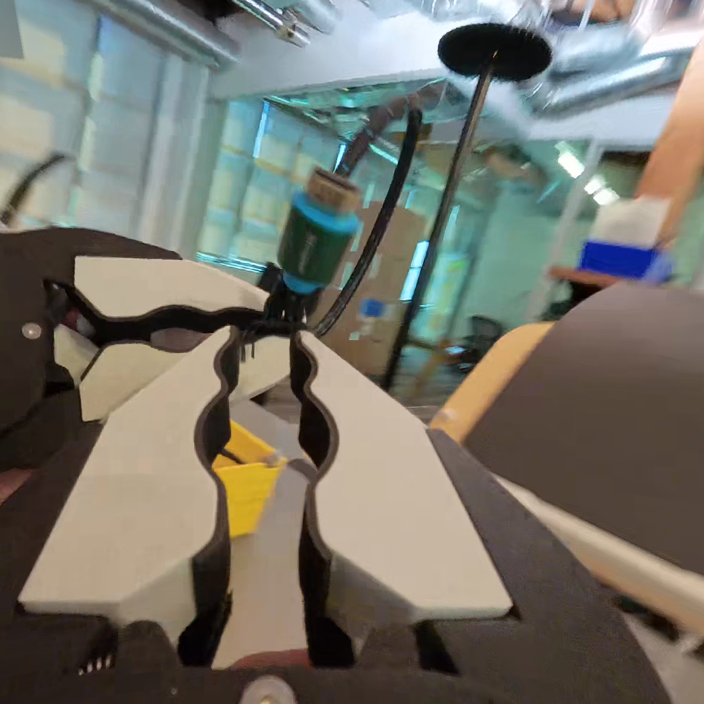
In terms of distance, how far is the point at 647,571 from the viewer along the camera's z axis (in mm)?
369

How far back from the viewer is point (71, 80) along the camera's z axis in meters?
4.234

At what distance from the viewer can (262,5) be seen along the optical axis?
3.762 metres

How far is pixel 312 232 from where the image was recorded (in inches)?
5.21

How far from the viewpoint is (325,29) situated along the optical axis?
12.866ft

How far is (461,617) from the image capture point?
0.064 metres

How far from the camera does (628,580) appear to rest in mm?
379

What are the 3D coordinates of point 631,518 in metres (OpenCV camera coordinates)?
(0.208, 0.132, 0.411)

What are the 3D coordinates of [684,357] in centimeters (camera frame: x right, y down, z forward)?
(31.0, 1.0, 53.5)

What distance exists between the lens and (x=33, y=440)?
13.5cm

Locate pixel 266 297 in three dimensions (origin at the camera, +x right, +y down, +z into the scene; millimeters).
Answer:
(-37, -21, 189)

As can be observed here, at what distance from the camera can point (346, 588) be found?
68mm
